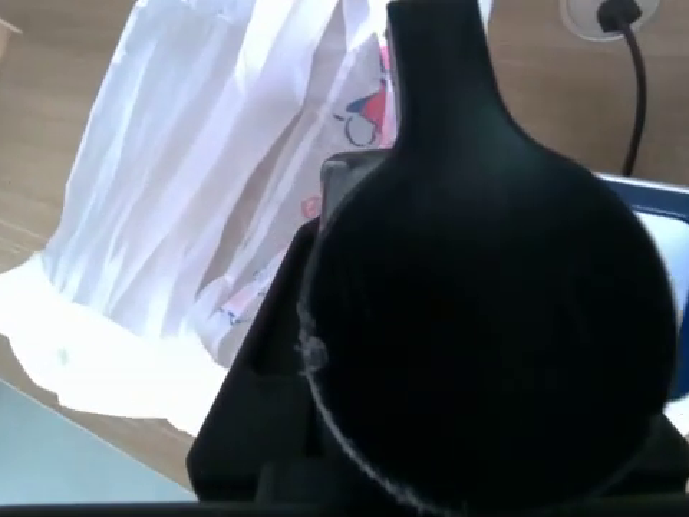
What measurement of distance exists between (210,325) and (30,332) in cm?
11.4

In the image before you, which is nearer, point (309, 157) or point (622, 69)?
point (622, 69)

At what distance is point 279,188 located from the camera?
0.352 m

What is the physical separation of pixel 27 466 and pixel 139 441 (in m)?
1.361

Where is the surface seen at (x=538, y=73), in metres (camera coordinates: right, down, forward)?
(0.129, -0.123, 0.305)

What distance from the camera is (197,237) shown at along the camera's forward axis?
13.58 inches

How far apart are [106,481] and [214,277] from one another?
123.2 cm

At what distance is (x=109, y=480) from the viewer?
1280mm

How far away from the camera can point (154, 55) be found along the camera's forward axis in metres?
0.301

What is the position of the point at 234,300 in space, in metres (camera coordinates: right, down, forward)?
(-0.077, 0.029, 0.335)

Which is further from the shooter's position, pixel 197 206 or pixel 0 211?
pixel 0 211

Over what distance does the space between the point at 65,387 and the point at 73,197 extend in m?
0.119

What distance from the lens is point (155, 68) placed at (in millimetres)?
303

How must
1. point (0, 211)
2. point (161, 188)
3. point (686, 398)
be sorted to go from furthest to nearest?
point (0, 211) > point (161, 188) > point (686, 398)

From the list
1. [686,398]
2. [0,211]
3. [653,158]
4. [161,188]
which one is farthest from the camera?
[0,211]

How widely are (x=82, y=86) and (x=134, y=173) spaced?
239 millimetres

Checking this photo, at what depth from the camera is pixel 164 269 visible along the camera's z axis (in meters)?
0.339

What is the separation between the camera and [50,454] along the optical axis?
1.371 metres

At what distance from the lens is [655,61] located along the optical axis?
280 mm

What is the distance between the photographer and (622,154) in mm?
275

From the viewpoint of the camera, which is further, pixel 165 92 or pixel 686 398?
pixel 165 92

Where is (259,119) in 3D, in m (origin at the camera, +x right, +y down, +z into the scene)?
(-0.063, -0.103, 0.349)

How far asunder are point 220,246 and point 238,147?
74 mm
